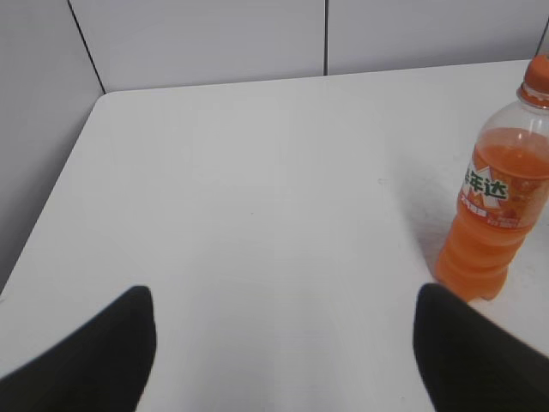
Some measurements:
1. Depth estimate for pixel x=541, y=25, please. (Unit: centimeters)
73.4 cm
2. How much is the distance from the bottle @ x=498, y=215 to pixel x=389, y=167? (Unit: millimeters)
233 mm
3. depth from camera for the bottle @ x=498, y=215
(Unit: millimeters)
337 mm
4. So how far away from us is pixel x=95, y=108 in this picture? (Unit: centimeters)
70.7 cm
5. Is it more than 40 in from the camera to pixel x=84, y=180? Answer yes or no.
no
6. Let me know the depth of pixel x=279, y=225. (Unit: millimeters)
500 mm
